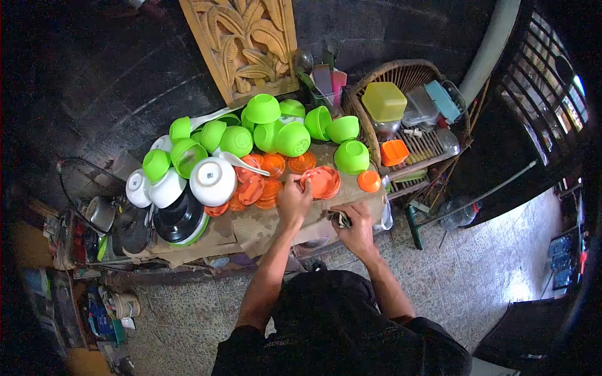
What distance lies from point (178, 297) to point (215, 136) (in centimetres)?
159.2

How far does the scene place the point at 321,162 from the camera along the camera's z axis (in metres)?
0.591

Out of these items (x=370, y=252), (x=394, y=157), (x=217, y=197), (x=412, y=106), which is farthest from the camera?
(x=412, y=106)

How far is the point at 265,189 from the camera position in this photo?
55.0 centimetres

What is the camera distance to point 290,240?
1.424 feet

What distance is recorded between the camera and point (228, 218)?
1.733ft

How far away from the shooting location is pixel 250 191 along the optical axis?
53.7 centimetres

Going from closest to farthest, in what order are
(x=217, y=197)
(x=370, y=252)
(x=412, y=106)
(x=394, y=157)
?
1. (x=370, y=252)
2. (x=217, y=197)
3. (x=394, y=157)
4. (x=412, y=106)

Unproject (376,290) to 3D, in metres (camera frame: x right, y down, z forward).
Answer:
(0.183, 0.259, 0.405)

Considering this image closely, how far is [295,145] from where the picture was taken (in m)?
0.525

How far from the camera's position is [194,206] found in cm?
51.7

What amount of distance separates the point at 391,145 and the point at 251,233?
1.737 ft

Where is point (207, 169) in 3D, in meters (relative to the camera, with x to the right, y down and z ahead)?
(-0.267, -0.048, 0.491)

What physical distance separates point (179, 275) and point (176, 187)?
129.1cm

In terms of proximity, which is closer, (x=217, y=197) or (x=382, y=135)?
(x=217, y=197)

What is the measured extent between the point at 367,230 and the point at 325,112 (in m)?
0.378

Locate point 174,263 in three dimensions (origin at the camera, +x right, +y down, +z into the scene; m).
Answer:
(-0.501, 0.299, 0.584)

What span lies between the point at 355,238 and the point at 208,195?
1.342ft

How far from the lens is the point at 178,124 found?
0.505 meters

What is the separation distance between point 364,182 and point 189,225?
53.8 cm

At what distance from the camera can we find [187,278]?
1297mm

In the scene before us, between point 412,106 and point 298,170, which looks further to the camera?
point 412,106
